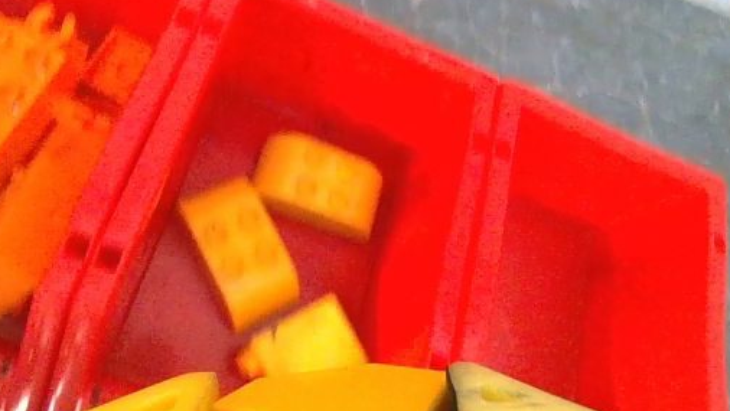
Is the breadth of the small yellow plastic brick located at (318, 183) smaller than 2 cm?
No.
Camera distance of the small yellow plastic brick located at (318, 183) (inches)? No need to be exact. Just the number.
10
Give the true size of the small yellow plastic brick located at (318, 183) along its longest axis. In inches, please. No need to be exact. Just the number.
2
